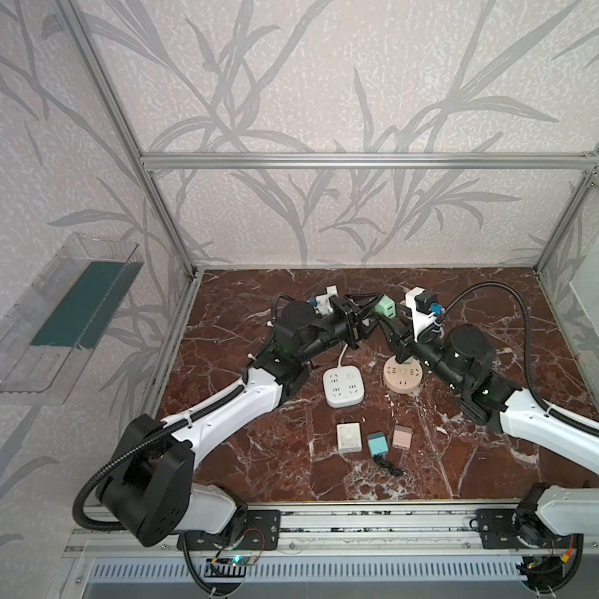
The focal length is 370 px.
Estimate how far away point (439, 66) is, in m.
0.821
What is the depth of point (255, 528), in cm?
74.5
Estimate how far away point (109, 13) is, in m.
0.737
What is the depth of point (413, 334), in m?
0.647
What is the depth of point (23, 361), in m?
0.635
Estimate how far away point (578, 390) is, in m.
0.962
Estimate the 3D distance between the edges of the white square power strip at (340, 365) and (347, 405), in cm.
10.4
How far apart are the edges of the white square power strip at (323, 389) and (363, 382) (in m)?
0.100
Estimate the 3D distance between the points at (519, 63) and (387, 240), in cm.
57.5
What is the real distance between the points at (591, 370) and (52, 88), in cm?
143.1
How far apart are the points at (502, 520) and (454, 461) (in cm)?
14.0
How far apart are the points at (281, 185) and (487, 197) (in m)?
0.607
